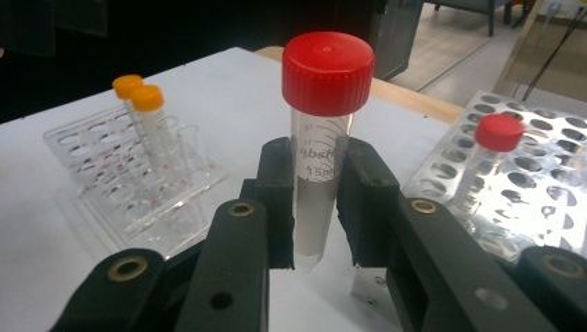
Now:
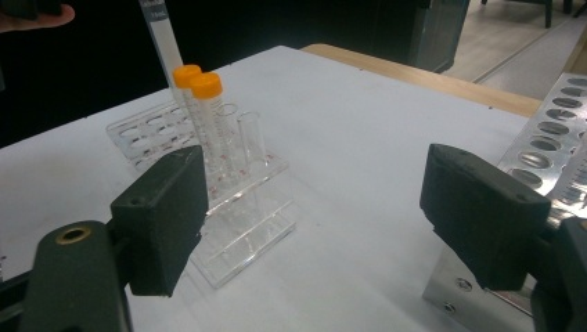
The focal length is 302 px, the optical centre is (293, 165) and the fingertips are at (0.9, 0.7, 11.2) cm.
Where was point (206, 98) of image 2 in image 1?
[148, 111]
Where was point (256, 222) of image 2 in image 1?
[201, 227]
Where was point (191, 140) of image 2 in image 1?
[136, 147]
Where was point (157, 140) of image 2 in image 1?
[99, 148]
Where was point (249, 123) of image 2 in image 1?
[189, 136]
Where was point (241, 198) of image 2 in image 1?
[183, 207]
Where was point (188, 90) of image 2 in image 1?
[130, 102]
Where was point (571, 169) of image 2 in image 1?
[469, 179]
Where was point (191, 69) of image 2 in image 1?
[133, 80]
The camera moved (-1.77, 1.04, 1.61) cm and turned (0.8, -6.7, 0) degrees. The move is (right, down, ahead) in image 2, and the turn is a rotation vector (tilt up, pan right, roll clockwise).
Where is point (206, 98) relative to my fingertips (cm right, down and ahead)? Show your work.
In image 1: (148, 111)
Lens distortion: small
Without the rotation = (148, 111) rotated by (-0.8, 6.7, 0) degrees = (190, 118)
Parallax in y = 118 - 98 = 20 px
Pixels from centre = 118 - 165 = -47 px
Depth = (focal length * move down - pixels from centre * move ahead) / parallax = (302 * 1.04 - (-47) * 1.61) / 20 = (314.08 - (-75.67)) / 20 = 389.75 / 20 = 19.5 cm
Right of the camera = (x - centre x) * depth / focal length = (206 - 293) * 19.5 / 302 = -5.6 cm
Down from the camera = (y - centre y) * depth / focal length = (98 - 165) * 19.5 / 302 = -4.3 cm
From the fingertips = (right, down, depth) - fingertips = (-5.6, -4.3, 19.5) - (0.9, 0.7, 11.2) = (-6.5, -5.0, 8.3) cm
Between the fingers? no
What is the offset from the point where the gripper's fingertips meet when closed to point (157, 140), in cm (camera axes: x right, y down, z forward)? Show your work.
In image 1: (99, 148)
Lens distortion: small
Without the rotation = (99, 148) rotated by (-0.8, 6.7, 0) degrees = (146, 153)
Parallax in y = 153 - 140 = 13 px
Pixels from centre = 153 - 165 = -12 px
Depth = (focal length * move down - pixels from centre * move ahead) / parallax = (302 * 1.04 - (-12) * 1.61) / 13 = (314.08 - (-19.32)) / 13 = 333.4 / 13 = 25.6 cm
Right of the camera = (x - centre x) * depth / focal length = (157 - 293) * 25.6 / 302 = -11.5 cm
Down from the camera = (y - centre y) * depth / focal length = (140 - 165) * 25.6 / 302 = -2.1 cm
From the fingertips = (right, down, depth) - fingertips = (-11.5, -2.1, 25.6) - (0.9, 0.7, 11.2) = (-12.4, -2.8, 14.4) cm
Between the fingers? no
